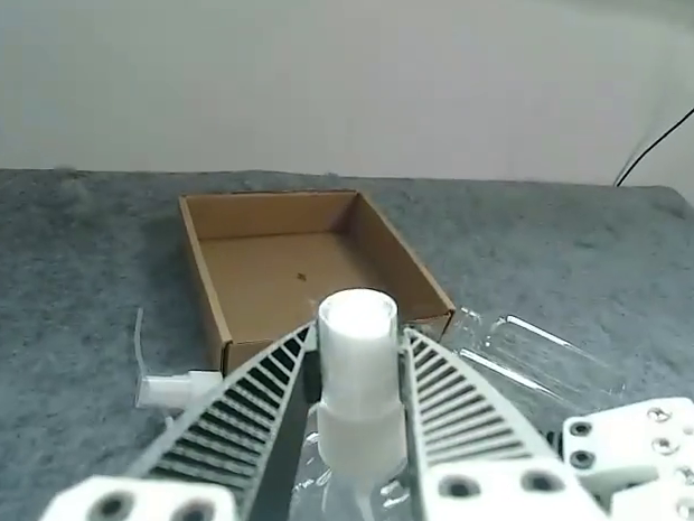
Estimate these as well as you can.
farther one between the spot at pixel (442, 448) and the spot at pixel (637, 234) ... the spot at pixel (637, 234)
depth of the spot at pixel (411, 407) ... 4.0 inches
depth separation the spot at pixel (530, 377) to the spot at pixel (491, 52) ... 6.4 inches
